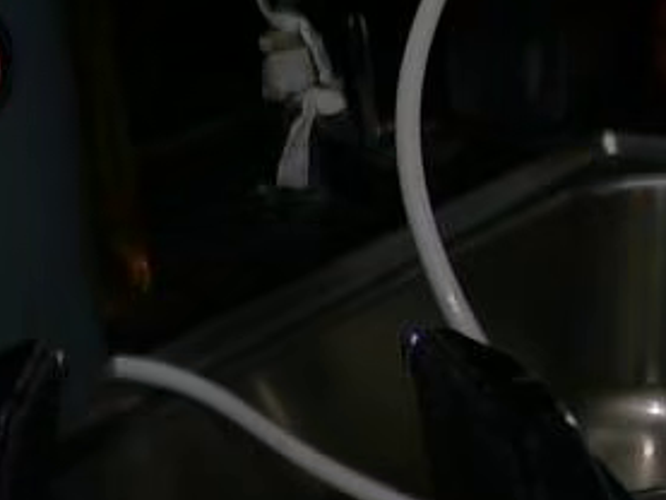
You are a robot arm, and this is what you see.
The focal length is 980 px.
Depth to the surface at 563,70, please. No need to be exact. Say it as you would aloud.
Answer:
twenty-nine inches
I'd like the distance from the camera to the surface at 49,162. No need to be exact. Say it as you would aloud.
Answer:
fourteen inches
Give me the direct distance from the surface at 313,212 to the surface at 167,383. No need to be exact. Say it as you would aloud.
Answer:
seven inches
